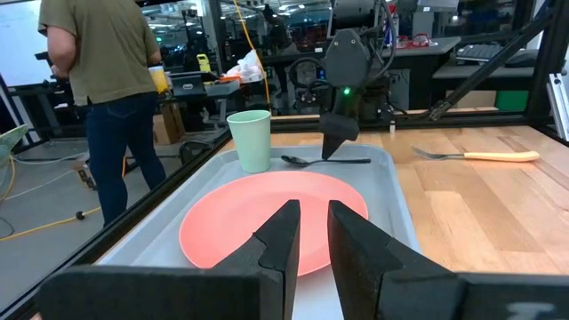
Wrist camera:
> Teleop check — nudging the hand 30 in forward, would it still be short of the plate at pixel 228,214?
No.
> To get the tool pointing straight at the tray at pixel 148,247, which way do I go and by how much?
Left: 7.5 in, down: 6.9 in.
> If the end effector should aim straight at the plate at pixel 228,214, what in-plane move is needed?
Left: 3.9 in, down: 6.4 in.
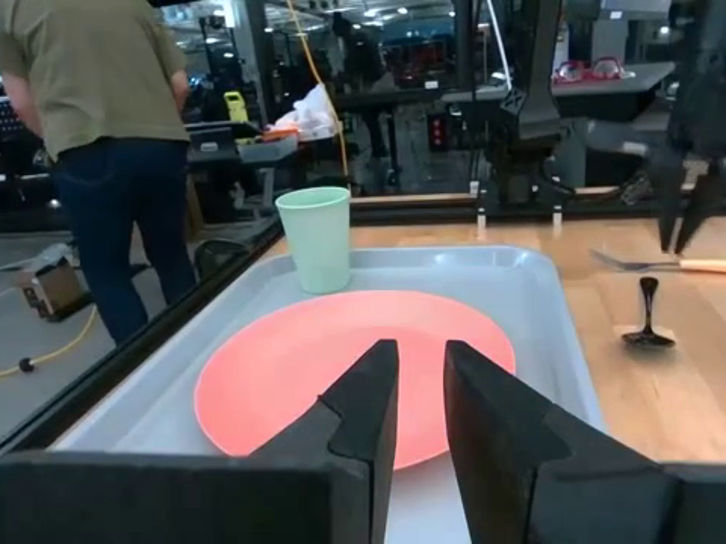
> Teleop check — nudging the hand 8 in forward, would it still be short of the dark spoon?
Yes.
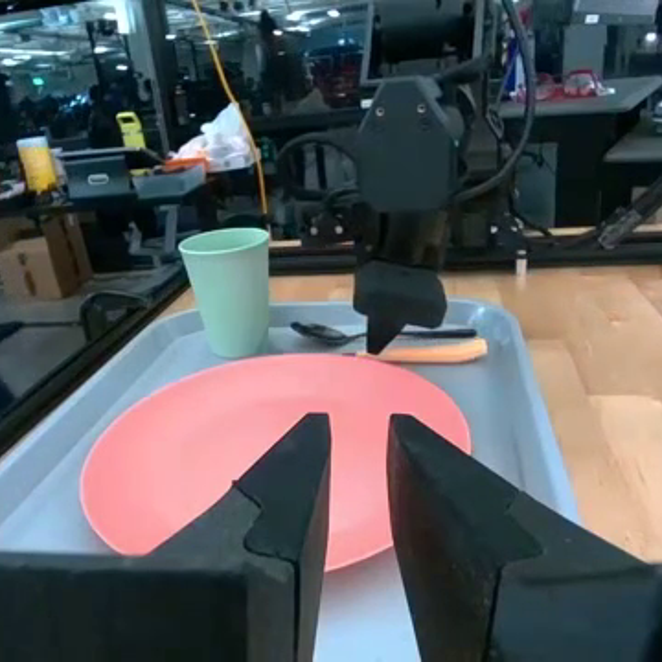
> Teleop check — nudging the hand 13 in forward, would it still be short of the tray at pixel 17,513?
No.
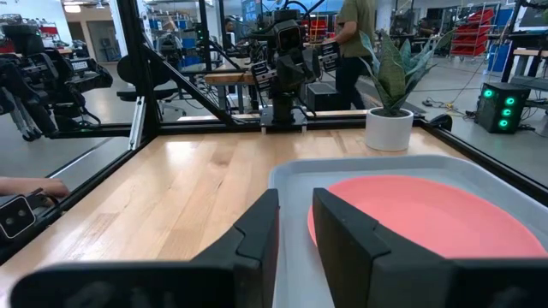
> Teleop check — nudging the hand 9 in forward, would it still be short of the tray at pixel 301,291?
No.
